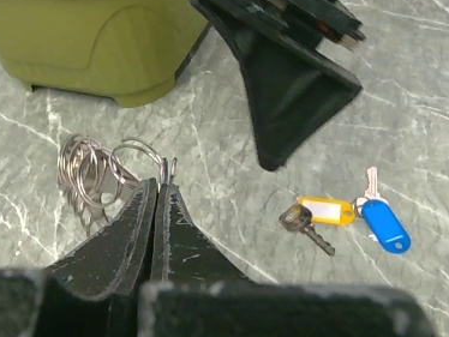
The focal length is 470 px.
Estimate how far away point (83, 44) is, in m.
0.45
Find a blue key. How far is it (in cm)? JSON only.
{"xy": [377, 212], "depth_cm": 37.1}
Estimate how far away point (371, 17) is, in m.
0.55
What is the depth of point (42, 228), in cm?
43.6
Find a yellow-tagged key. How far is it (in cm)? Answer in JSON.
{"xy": [334, 212], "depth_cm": 38.1}
